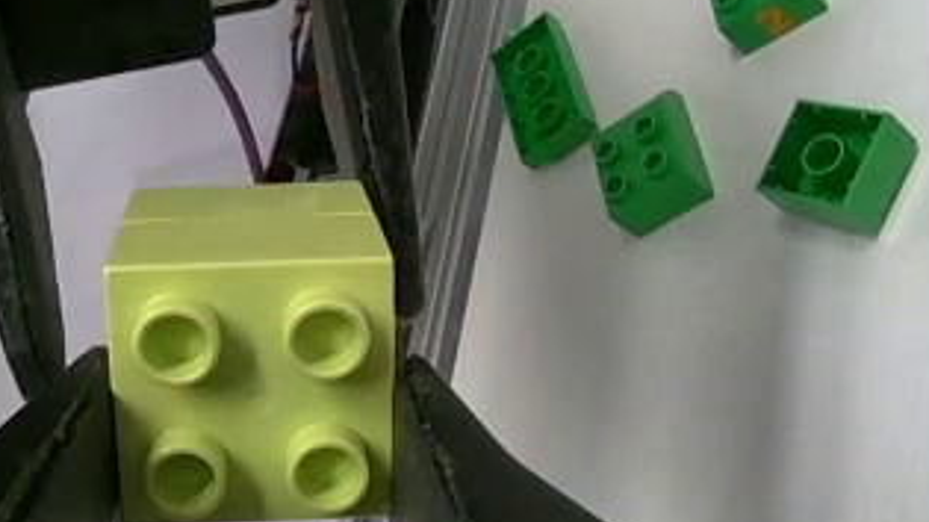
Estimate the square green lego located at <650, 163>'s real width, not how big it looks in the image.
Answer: 3.5 centimeters.
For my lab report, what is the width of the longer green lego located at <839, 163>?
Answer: 3.7 centimeters.
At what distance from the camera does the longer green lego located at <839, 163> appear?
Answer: 33.7 centimeters.
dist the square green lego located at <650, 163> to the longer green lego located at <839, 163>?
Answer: 7.0 centimeters.
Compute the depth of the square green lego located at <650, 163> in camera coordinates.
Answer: 39.6 centimeters.
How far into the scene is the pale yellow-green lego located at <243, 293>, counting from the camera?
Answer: 12.4 centimeters.
